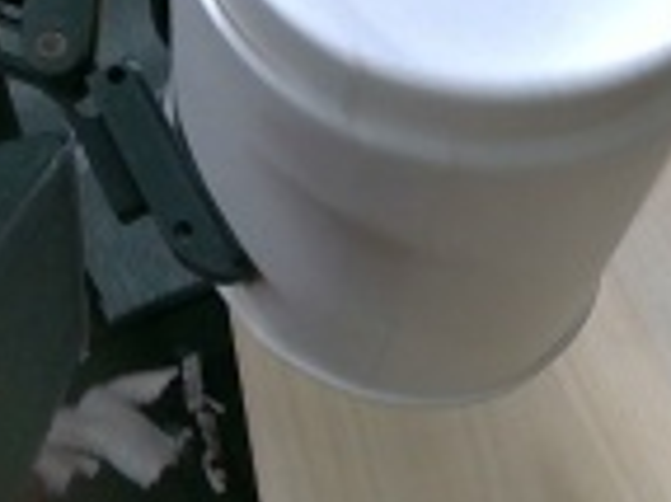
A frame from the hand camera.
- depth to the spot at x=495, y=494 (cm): 25.1
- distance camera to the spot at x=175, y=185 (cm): 15.5
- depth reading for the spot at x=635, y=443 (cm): 24.4
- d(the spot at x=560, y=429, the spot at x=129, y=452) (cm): 19.7
